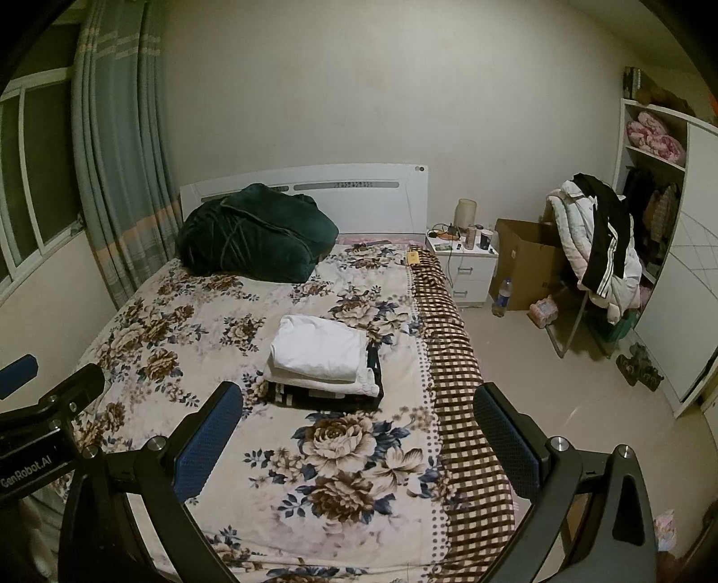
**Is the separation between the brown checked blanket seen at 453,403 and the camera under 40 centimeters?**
no

